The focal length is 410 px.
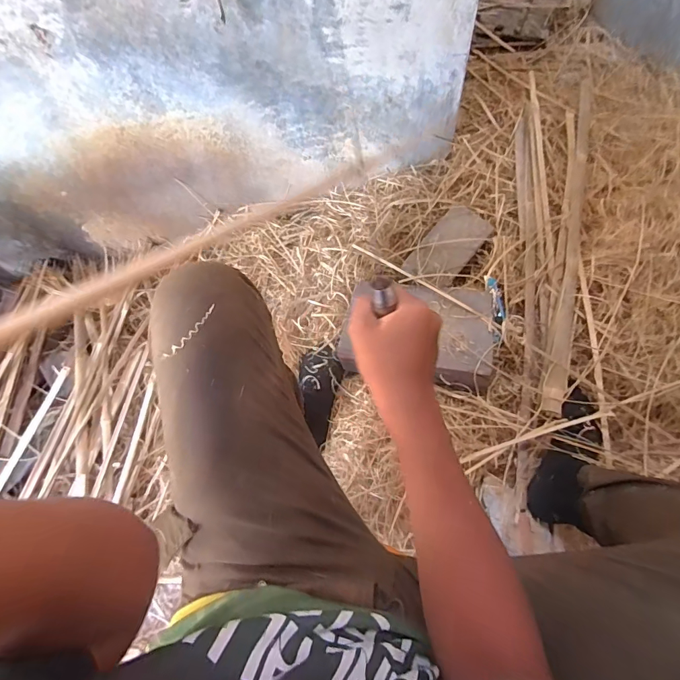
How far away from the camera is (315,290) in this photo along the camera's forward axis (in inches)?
35.68

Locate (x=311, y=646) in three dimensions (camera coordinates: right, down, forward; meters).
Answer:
(-0.021, 0.218, 0.304)

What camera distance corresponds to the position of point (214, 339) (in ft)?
1.393

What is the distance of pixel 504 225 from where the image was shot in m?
0.879

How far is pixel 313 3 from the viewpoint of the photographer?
623mm

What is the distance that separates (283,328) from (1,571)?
0.738 meters

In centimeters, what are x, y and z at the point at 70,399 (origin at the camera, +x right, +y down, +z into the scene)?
(-56.2, 12.1, 86.4)

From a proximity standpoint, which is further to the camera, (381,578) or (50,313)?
(381,578)

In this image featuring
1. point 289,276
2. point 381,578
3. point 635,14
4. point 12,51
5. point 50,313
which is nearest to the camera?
point 50,313

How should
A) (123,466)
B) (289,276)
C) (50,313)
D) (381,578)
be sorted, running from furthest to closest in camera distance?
(289,276), (123,466), (381,578), (50,313)

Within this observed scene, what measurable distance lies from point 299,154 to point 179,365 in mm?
642

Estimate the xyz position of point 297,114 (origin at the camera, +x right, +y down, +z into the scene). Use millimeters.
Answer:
(-85, -455, 796)

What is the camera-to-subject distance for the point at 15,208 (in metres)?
0.883

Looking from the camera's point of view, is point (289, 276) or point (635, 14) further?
point (635, 14)

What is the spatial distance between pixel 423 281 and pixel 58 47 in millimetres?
720

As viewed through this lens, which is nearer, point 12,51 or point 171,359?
point 171,359

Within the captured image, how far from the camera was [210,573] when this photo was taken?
410 mm

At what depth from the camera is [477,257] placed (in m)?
0.874

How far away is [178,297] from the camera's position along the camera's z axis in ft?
1.423

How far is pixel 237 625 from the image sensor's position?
11.24 inches

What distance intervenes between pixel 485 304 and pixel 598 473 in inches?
13.06

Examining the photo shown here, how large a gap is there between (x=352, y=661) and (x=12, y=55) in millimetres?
905

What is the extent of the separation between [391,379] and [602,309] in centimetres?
59.1
